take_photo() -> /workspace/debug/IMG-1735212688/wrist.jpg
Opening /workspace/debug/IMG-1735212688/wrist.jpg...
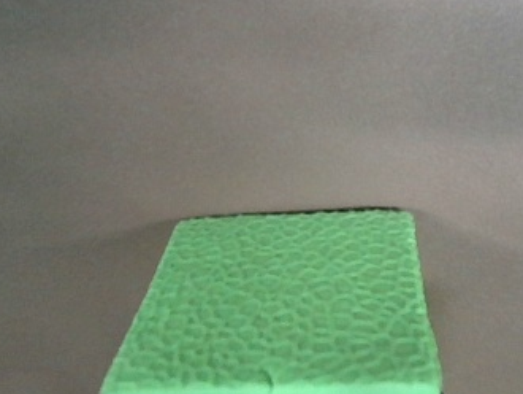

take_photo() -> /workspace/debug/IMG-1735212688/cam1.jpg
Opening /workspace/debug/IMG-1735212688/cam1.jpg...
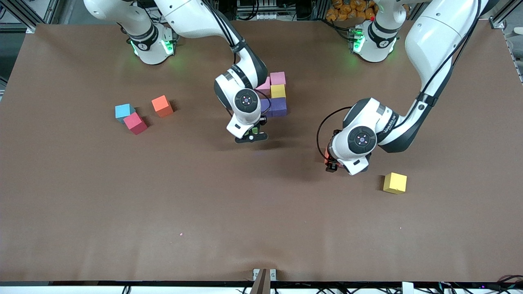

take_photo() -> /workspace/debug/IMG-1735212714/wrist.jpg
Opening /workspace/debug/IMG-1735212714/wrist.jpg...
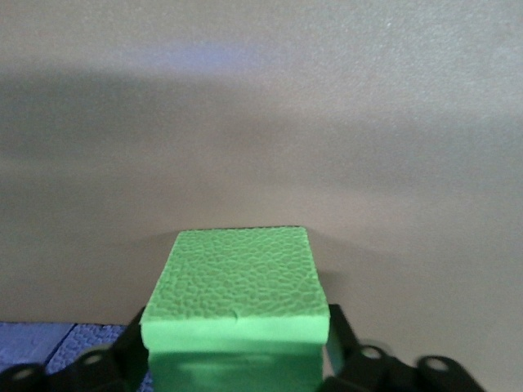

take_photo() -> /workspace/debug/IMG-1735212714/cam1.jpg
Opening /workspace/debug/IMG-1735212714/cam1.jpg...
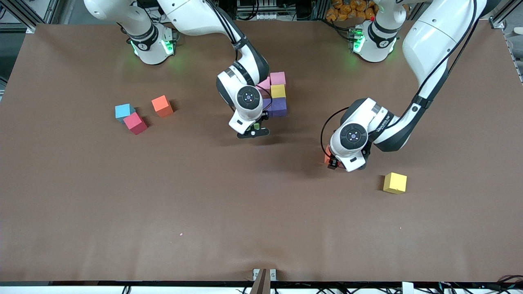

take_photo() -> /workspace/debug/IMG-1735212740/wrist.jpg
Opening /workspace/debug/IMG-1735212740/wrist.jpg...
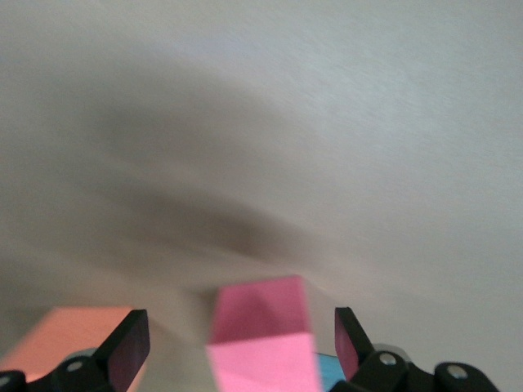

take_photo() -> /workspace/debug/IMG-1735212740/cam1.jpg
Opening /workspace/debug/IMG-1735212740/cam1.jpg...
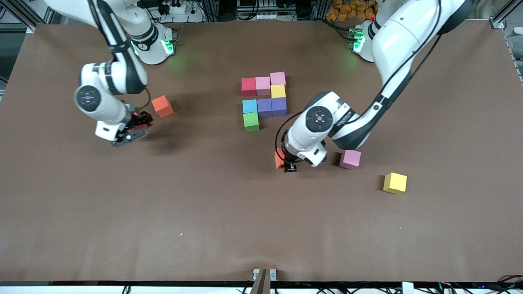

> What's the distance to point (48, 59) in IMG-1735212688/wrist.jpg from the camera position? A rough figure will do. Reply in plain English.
15 cm from the camera.
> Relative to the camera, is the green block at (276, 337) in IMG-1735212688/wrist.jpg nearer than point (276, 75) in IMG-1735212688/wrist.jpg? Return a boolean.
true
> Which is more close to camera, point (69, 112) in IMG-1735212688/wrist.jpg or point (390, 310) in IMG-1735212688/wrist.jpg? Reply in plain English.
That would be point (390, 310) in IMG-1735212688/wrist.jpg.
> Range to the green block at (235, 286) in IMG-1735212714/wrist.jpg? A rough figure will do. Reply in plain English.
Depth: 11 cm.
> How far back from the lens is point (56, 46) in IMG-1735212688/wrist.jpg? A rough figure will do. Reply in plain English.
About 15 cm from the camera.
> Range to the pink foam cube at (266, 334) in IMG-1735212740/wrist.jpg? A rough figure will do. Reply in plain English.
Its depth is about 17 cm.
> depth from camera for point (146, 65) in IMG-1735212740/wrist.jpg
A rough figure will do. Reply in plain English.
18 cm from the camera.
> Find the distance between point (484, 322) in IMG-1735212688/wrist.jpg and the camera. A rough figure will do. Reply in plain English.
Maybe 17 cm.
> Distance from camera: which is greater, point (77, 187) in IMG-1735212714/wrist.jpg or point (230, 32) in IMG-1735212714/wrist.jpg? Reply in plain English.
I think point (77, 187) in IMG-1735212714/wrist.jpg.
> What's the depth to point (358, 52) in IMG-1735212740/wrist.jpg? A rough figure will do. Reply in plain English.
I'd estimate 18 cm.
